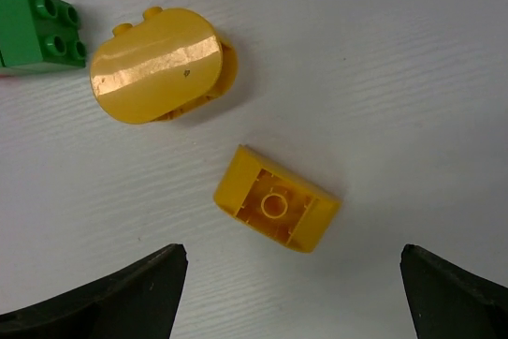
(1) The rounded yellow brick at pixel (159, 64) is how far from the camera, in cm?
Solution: ~15.9 centimeters.
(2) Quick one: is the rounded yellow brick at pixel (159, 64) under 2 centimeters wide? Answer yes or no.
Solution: No.
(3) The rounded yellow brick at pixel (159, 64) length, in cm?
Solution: ~6.2 centimeters.
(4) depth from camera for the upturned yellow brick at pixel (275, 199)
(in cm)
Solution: ~18.8 centimeters.
